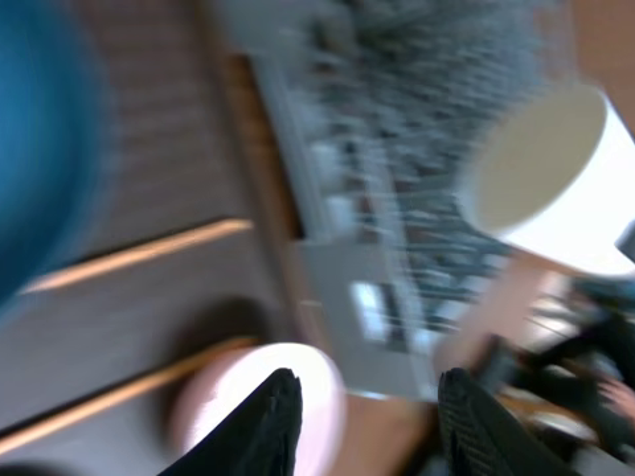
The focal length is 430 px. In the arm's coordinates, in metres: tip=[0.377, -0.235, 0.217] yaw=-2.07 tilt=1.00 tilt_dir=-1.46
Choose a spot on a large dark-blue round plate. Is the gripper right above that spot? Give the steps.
Large dark-blue round plate: pixel (21, 118)
Going straight down, the gripper lands at: (48, 310)
Error right in the image: about -0.020 m
Error up in the image: about 0.097 m
Image right, in the arm's axes = (cos(yaw), sin(yaw)) = (cos(-2.07), sin(-2.07)) = (-0.479, -0.878)
Image up, in the arm's axes = (-sin(yaw), cos(yaw)) = (0.878, -0.479)
Move = error right * image right + error up * image up = -0.020 * (-0.479, -0.878) + 0.097 * (0.878, -0.479) = (0.095, -0.029) m
New position = tip + move = (0.377, -0.235) + (0.095, -0.029) = (0.472, -0.264) m
Length of the move = sqrt(0.095^2 + (-0.029)^2) = 0.099 m
Lined up (within 0.02 m)? 0.099 >= 0.02, so no
